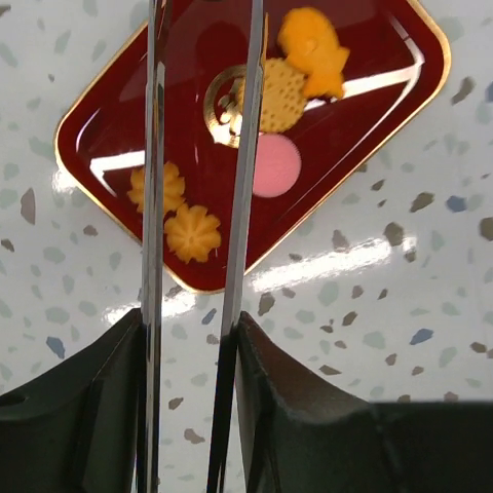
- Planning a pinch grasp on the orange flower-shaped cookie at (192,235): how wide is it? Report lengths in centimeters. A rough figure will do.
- Maybe 4 centimeters.
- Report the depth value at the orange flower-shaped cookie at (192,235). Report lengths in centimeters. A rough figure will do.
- Looks like 29 centimeters.
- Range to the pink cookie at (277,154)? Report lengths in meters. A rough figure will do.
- About 0.28 meters from the camera.
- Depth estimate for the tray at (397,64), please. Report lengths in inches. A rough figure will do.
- The tray at (397,64) sits about 11 inches away.
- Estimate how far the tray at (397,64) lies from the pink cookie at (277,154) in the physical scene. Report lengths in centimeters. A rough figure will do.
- Straight line: 10 centimeters.
